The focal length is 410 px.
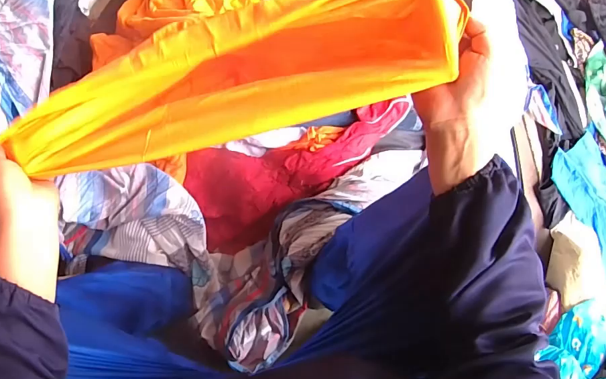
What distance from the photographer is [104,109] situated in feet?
1.266

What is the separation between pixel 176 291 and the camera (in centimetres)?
76.7

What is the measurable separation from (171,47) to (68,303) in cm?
38.2

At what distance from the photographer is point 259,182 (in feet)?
2.649

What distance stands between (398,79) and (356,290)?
0.260 meters

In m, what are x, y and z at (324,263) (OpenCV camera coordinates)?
(0.041, 0.133, 0.748)

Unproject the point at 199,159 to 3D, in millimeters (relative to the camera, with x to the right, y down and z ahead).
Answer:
(-209, -62, 819)

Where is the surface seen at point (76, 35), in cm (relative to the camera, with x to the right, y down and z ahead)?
(-43.9, -33.0, 70.9)

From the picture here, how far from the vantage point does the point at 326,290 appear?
0.751m

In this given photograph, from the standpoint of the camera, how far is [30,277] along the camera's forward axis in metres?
0.319

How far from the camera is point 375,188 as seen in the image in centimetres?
80.2

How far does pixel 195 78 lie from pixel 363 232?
11.80 inches

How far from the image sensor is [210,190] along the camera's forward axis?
0.819 metres

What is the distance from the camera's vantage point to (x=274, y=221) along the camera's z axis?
32.75 inches

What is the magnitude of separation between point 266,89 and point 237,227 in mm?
507

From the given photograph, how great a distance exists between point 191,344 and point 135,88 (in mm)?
580

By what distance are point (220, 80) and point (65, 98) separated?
0.206 metres

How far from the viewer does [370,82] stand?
35.6 cm
